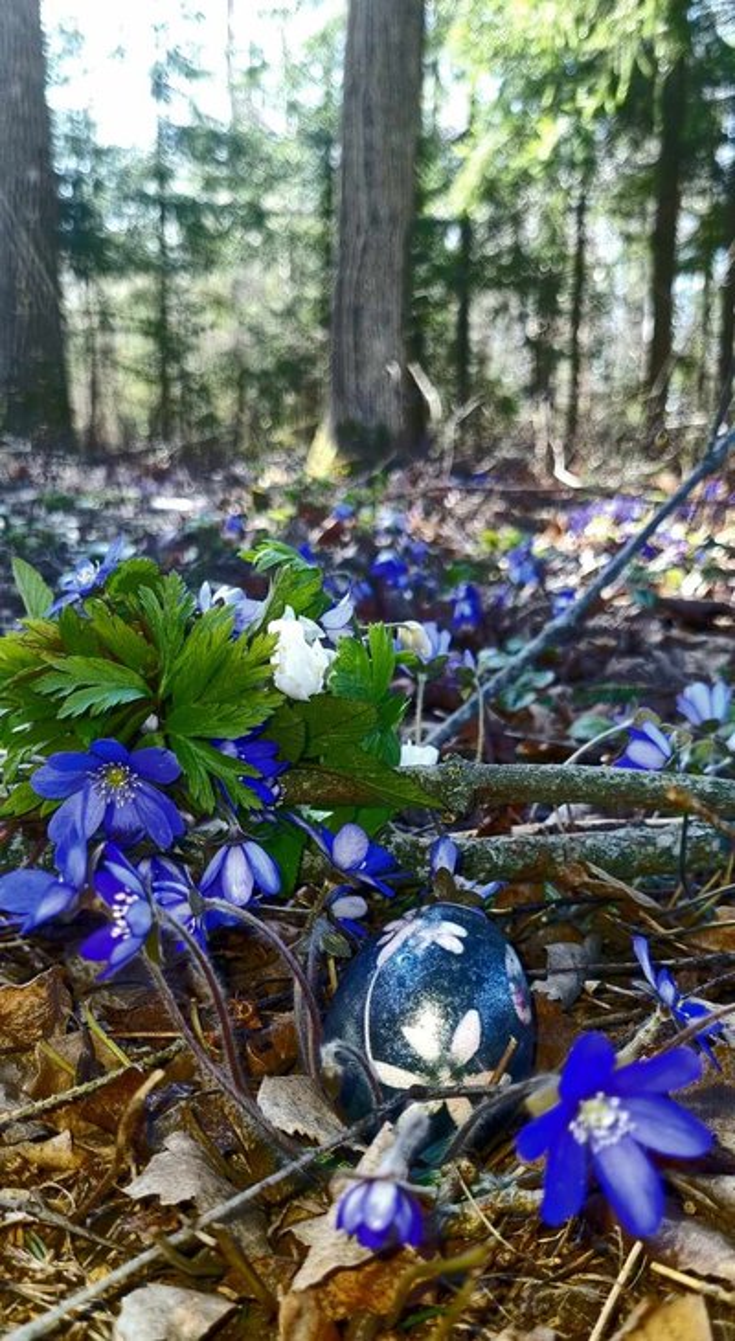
In this photo, of the twig at [572, 855] and the flower stem at [212, 1066], the one closer to the camera is the flower stem.
Out of the spot at pixel [620, 987] and the spot at pixel [153, 788], closest to the camera is the spot at pixel [153, 788].
Straight-line distance, the flower stem at [212, 1066] to the twig at [572, 855]: 16.0 cm.
Seen from the camera, the decorated easter egg at [432, 1007] lies at a depth of 36.1 cm.
The range from the camera to the spot at pixel [412, 1022] is 36.1 cm.
The spot at pixel [373, 790] has a depth from the camera of 40.7 cm.
The distance separating the spot at pixel [153, 788] and the decorated easter egg at [432, 1007] is roughly 7.6 cm.
